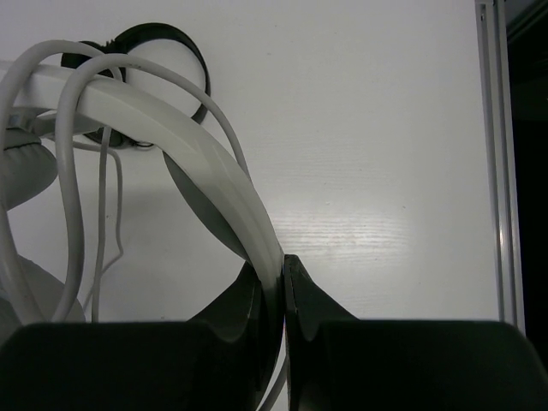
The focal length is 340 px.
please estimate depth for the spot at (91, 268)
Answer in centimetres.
41.0 cm

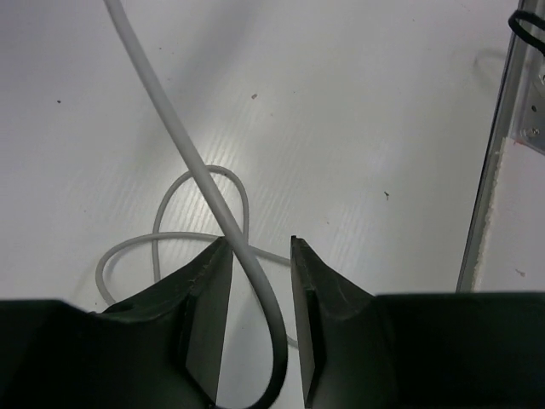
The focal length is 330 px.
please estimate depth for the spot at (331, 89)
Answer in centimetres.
28.9 cm

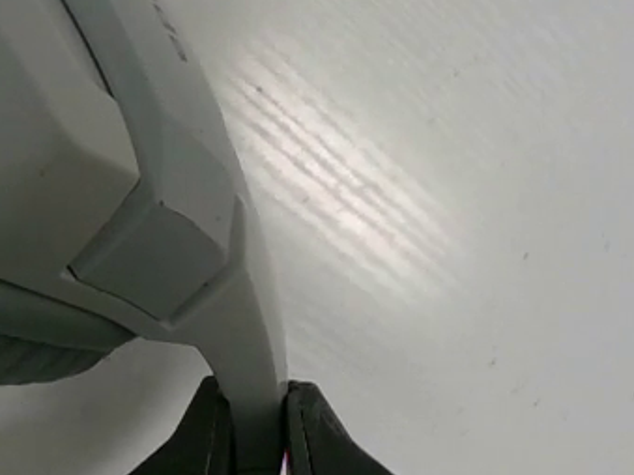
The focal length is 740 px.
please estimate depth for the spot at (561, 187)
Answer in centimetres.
22.3 cm

